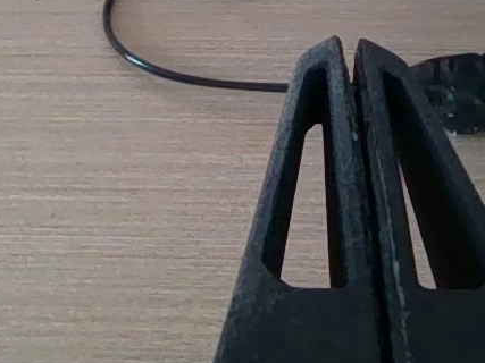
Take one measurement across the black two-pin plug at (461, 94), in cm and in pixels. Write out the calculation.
Actual size ≈ 3.2 cm
Opposite edges: (453, 54), (470, 134)
Size in pixels = sqrt((470 - 453)^2 + (134 - 54)^2) = 82 px
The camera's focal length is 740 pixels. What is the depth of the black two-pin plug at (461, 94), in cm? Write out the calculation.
Distance from the camera = focal length * actual size / size in pixels = 740 * 3.2 / 82 = 28.9 cm
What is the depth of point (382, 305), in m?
0.082
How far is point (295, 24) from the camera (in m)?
0.338
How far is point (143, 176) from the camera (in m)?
0.279
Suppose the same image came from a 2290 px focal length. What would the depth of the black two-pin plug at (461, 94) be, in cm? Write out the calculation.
Distance from the camera = focal length * actual size / size in pixels = 2290 * 3.2 / 82 = 89.4 cm
